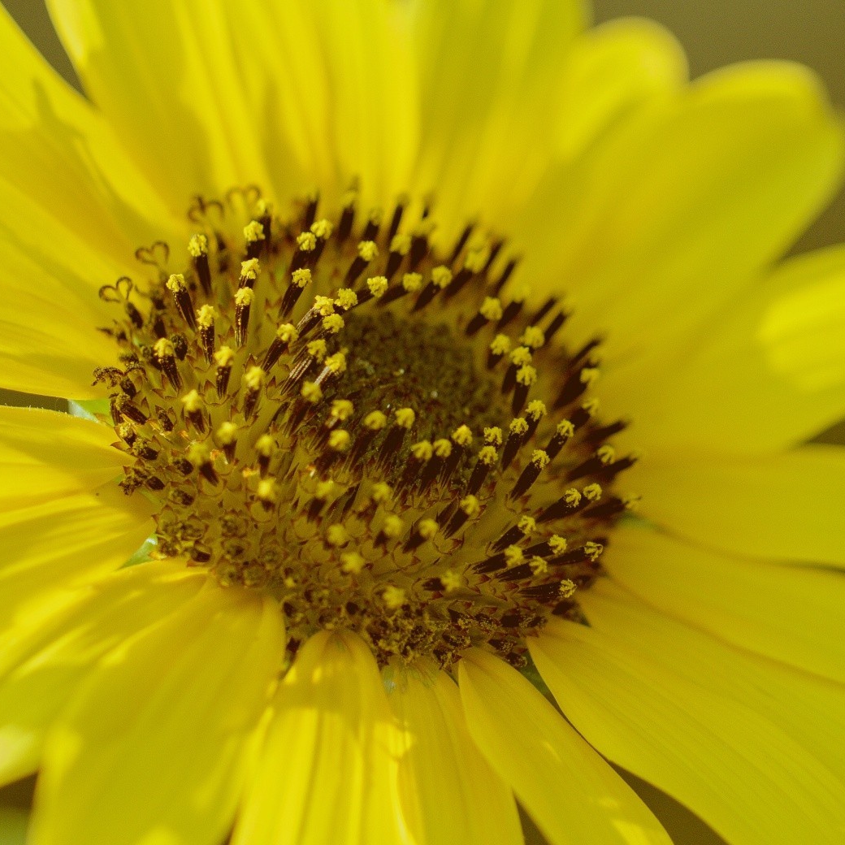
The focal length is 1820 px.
depth to the dark brown floret near (364, 426)	11.9 centimetres
the dark brown floret near (364, 426) width estimate	3.7 centimetres
